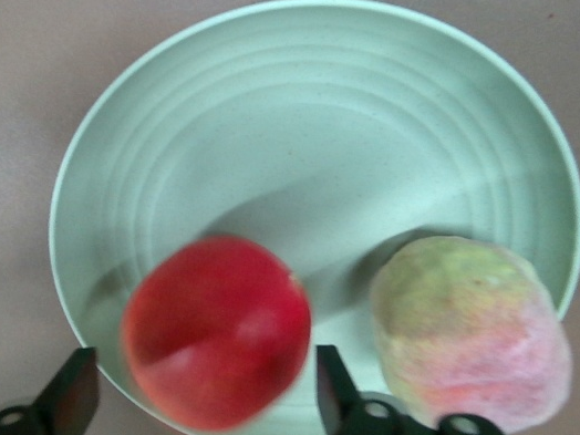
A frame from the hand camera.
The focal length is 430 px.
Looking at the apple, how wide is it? 3.0 inches
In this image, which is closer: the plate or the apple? the apple
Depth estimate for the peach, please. 5.9 inches
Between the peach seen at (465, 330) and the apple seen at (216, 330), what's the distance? 3.5 inches
